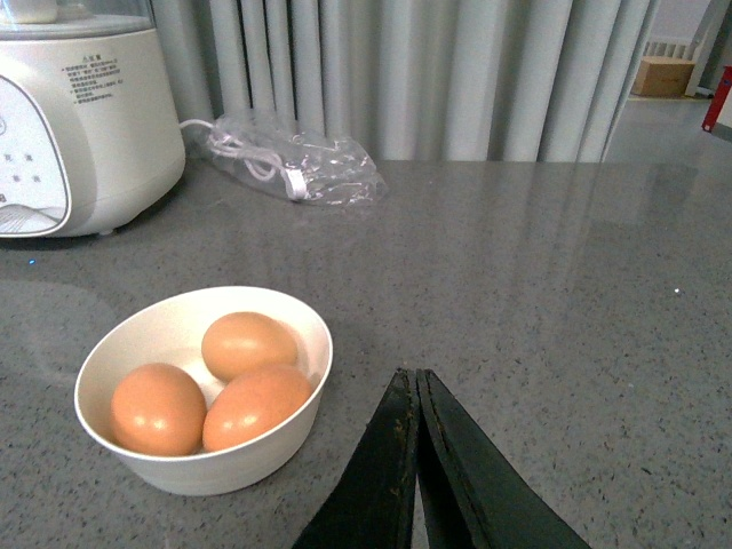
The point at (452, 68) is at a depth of 58.9 centimeters.
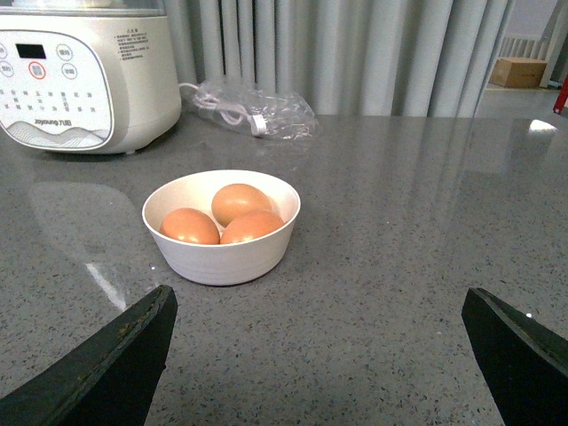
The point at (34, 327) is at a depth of 22.3 centimeters.
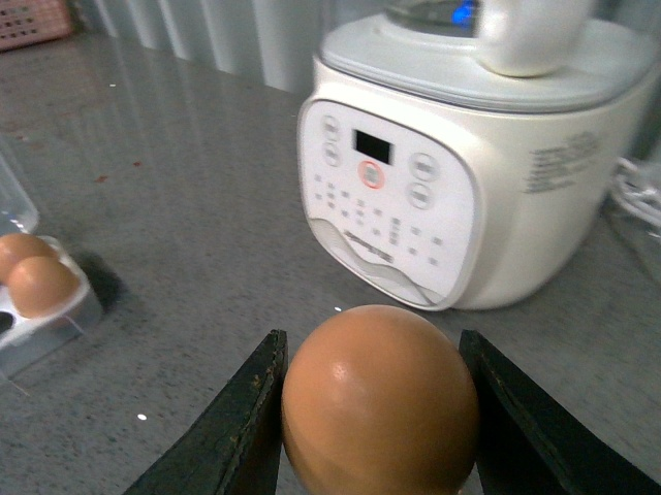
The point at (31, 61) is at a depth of 91.0 centimeters.
